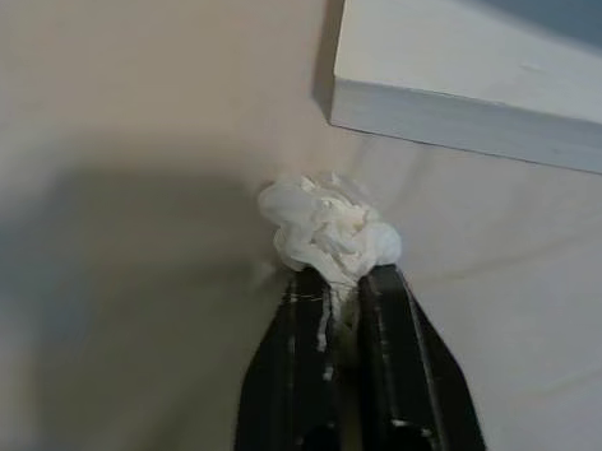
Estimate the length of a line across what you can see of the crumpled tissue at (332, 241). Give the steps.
Physical size ≈ 2.3 cm
Edges: (273, 182), (366, 275)
Size in pixels = sqrt((366 - 273)^2 + (275 - 182)^2) = 132 px
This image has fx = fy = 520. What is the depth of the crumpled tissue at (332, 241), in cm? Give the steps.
Depth = focal length * physical size / size in pixels = 520 * 2.3 / 132 = 9.1 cm
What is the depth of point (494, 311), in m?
0.108
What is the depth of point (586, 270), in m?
0.120
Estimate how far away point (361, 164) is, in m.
0.112
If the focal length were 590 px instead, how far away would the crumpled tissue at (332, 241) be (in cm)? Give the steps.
Depth = focal length * physical size / size in pixels = 590 * 2.3 / 132 = 10.3 cm
